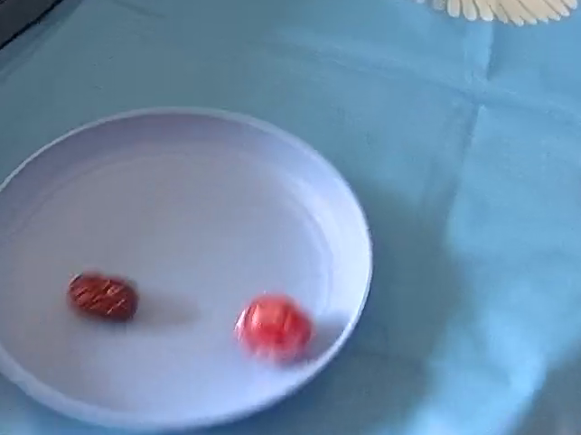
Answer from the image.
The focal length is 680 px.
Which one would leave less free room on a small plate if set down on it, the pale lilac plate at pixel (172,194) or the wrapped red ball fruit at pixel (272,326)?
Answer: the pale lilac plate
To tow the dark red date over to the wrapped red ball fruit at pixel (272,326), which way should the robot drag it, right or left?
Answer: right
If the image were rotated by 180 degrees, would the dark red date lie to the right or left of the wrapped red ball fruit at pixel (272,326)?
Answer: right
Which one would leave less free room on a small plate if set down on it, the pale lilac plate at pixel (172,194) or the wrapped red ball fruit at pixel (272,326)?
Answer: the pale lilac plate
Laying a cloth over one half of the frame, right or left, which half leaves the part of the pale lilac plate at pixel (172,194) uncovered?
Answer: right
